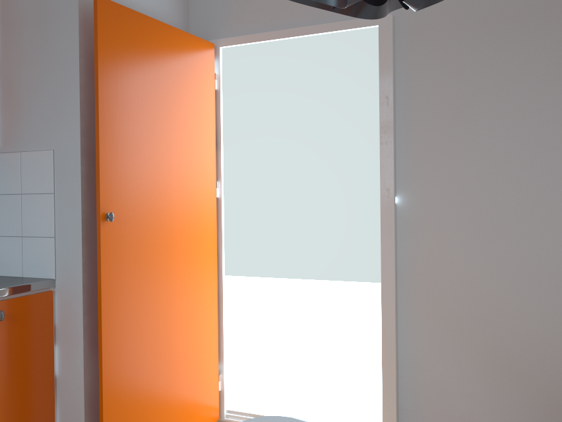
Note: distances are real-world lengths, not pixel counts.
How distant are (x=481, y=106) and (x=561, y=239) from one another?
0.67 metres

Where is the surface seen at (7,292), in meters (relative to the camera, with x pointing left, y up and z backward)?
(1.05, -0.31, -2.19)

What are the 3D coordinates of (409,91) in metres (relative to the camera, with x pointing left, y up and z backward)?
(-0.60, 0.56, -2.80)

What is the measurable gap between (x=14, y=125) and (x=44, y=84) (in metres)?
0.24

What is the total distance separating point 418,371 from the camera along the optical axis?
281cm

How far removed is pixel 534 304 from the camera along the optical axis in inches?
103

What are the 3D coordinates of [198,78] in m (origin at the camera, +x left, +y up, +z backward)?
(0.42, 0.68, -2.96)

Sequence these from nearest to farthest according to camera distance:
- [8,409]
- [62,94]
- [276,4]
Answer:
[8,409] → [62,94] → [276,4]

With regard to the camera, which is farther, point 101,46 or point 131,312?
point 131,312

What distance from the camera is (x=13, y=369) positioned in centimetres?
222

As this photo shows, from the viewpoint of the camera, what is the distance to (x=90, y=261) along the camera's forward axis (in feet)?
7.97

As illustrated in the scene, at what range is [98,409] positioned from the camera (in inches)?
97.6

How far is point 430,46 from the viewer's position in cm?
276

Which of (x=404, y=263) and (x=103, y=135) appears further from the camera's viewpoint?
(x=404, y=263)

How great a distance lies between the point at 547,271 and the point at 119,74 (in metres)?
2.02

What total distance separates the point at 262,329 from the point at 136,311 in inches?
315

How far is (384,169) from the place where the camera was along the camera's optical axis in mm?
2814

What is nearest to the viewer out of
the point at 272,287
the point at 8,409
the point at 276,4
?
the point at 8,409

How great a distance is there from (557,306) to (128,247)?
1.86 m

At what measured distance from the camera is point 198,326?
2.96 metres

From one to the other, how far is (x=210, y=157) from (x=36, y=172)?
3.00 feet

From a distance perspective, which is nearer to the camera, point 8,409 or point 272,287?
point 8,409

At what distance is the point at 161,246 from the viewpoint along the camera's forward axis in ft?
8.82
